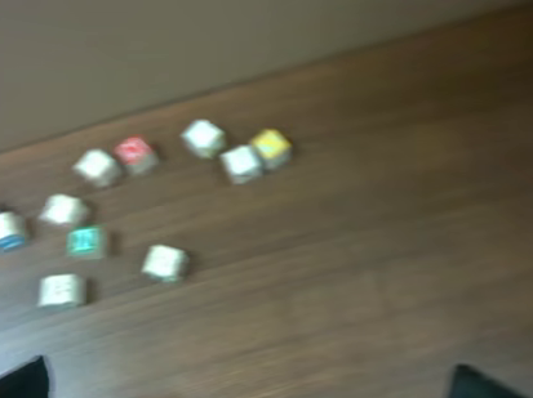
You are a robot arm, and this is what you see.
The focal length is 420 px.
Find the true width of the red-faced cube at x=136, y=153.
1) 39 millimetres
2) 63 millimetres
1) 39 millimetres
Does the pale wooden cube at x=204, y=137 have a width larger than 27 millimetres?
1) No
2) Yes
2) Yes
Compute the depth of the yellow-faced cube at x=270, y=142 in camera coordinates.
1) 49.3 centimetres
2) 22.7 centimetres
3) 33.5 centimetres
1) 49.3 centimetres
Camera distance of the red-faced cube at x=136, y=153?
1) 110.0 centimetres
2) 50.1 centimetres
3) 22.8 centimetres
2) 50.1 centimetres
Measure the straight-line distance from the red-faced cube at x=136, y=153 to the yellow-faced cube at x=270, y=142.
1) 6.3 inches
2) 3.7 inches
1) 6.3 inches
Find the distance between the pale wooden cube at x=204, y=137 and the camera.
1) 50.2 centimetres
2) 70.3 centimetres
1) 50.2 centimetres
